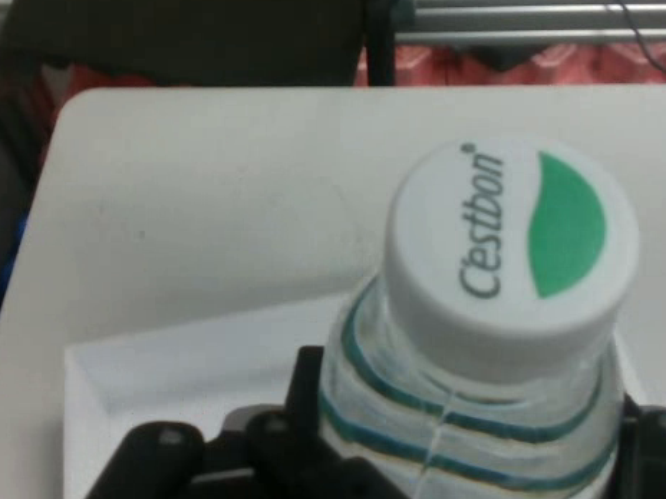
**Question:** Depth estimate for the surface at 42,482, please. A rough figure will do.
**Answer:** Close to 54 cm.

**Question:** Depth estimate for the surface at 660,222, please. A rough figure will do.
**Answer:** Close to 60 cm.

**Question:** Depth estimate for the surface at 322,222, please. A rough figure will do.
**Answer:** Close to 62 cm.

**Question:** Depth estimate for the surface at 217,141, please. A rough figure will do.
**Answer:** Close to 67 cm.

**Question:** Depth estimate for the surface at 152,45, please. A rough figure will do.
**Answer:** Close to 72 cm.

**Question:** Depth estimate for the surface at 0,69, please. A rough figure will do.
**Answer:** Close to 82 cm.

